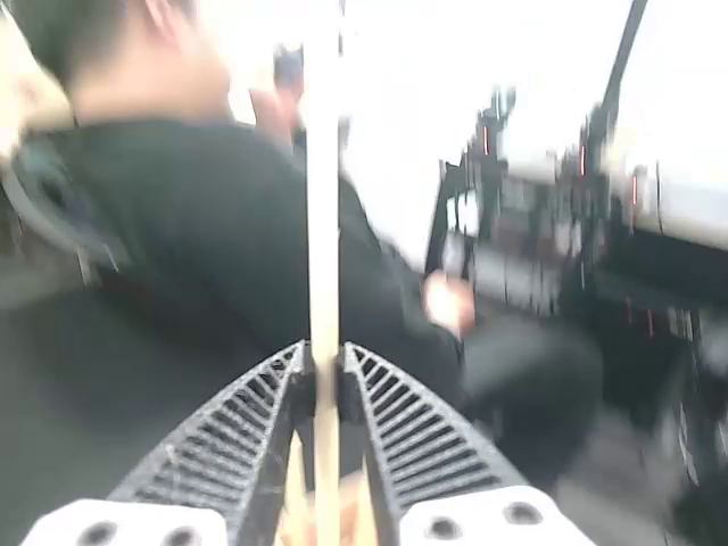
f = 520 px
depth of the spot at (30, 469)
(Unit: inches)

13.2

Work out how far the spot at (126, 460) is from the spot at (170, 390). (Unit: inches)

2.5

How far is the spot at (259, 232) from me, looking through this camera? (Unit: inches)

14.8

